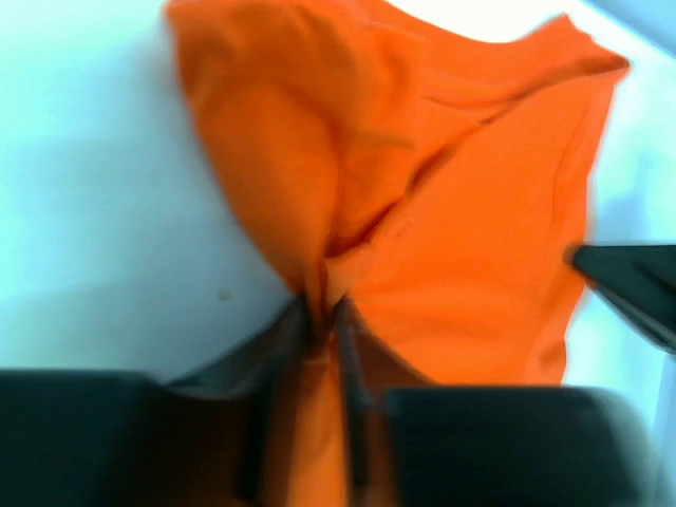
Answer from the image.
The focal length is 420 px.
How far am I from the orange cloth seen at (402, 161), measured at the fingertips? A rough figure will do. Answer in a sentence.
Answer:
Measured at the fingertips, my distance to the orange cloth is 67 millimetres.
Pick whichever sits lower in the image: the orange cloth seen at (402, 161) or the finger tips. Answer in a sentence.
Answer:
In the image, the finger tips appear lower than the orange cloth seen at (402, 161).
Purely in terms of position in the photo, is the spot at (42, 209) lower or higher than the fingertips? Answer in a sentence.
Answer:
The spot at (42, 209) is higher in the photo.
